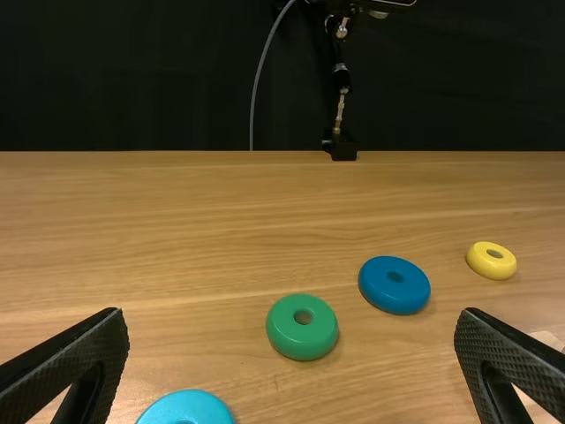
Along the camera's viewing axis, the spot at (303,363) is 25.9cm out.
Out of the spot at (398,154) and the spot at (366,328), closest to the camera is the spot at (366,328).
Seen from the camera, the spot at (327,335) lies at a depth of 26.0cm.
